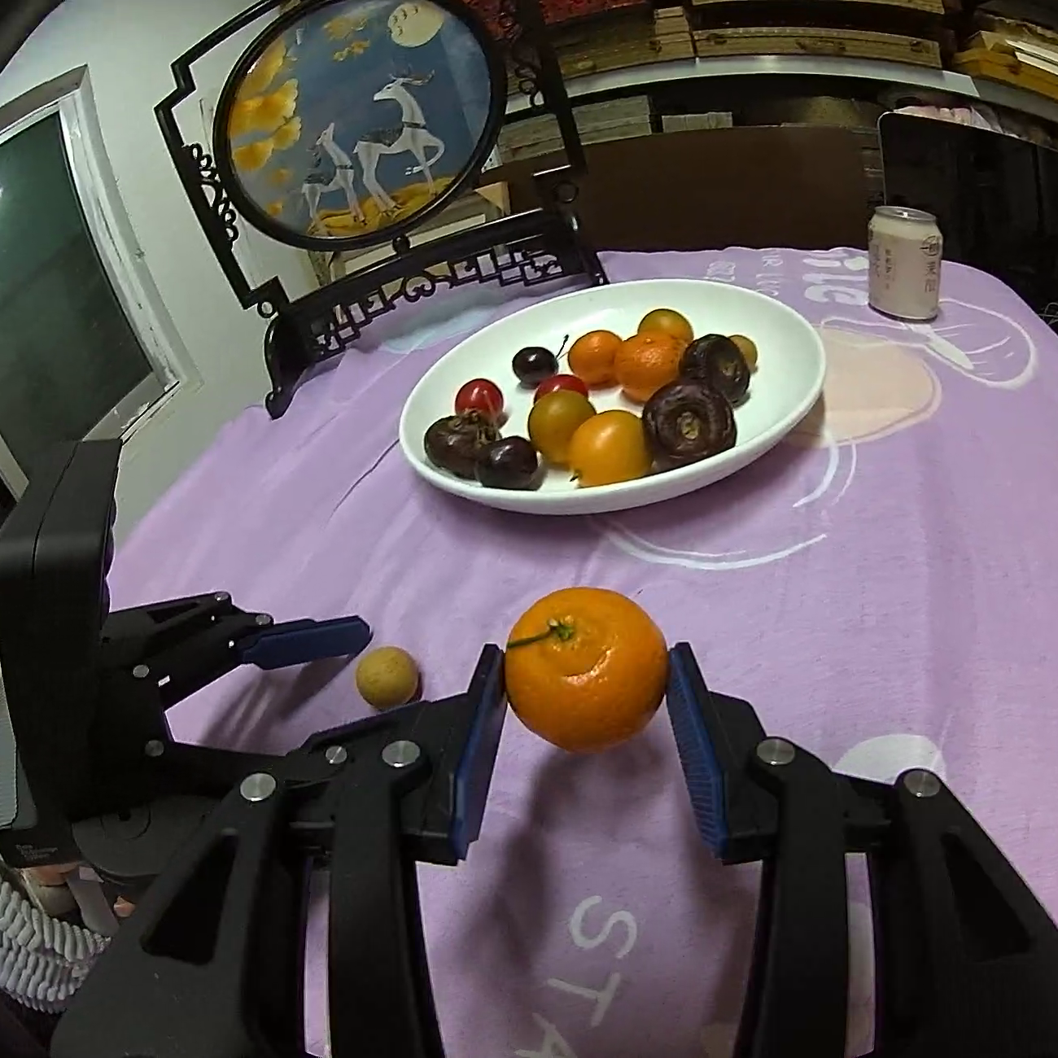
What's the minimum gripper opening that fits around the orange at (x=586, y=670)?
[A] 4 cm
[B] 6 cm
[A]
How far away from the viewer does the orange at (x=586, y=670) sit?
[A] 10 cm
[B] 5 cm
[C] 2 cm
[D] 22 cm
[A]
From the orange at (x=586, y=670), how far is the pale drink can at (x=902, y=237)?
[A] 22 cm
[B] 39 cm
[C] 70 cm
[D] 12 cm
[B]
